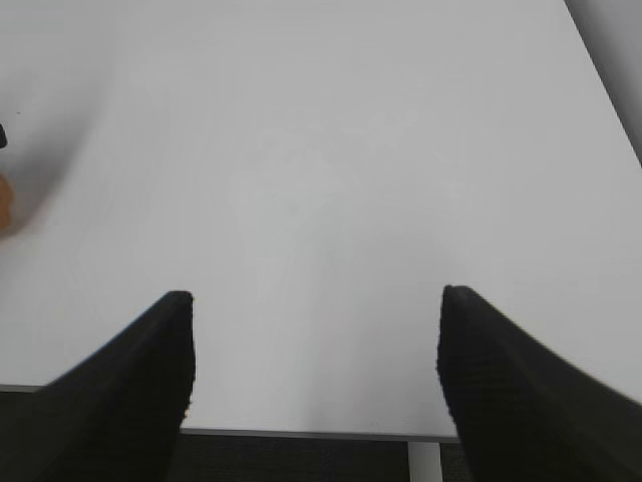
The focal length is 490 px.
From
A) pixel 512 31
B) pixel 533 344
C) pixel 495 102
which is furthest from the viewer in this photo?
pixel 512 31

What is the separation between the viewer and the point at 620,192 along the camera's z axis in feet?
1.45

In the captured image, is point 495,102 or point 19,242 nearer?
point 19,242

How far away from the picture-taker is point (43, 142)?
1.608 ft

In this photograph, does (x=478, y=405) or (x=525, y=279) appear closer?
(x=478, y=405)

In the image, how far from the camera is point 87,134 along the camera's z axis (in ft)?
1.62

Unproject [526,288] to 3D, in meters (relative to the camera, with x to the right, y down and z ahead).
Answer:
(0.159, 0.052, 0.388)

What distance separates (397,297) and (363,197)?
0.337 ft

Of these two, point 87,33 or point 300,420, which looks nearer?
point 300,420

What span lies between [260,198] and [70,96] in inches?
10.00

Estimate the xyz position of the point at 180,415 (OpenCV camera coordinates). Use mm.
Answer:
(-31, 42, 109)

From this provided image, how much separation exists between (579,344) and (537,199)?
0.13 m

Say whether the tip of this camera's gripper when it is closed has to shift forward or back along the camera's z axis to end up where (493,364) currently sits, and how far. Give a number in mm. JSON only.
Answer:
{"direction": "back", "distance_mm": 32}

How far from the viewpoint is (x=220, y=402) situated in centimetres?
34.1

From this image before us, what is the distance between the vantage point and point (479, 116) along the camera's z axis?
19.67 inches

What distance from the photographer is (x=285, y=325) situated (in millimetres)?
372

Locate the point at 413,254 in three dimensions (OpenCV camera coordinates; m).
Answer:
(0.075, 0.026, 0.407)

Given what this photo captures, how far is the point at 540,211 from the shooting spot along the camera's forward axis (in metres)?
0.43

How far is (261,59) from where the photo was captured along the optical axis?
22.07 inches

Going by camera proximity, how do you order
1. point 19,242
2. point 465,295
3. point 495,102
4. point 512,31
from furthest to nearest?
point 512,31 → point 495,102 → point 19,242 → point 465,295

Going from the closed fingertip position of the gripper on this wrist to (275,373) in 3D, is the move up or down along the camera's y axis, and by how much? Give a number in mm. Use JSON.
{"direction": "down", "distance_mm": 82}

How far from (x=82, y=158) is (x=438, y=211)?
33.9 cm

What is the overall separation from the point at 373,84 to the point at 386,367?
31.0 centimetres

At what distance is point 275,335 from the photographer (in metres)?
0.37

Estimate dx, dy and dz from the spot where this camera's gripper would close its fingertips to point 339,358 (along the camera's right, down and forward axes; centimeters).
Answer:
(1.3, 7.3, 23.6)

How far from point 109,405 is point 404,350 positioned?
0.31 m

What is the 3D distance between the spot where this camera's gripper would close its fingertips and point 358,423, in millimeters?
238
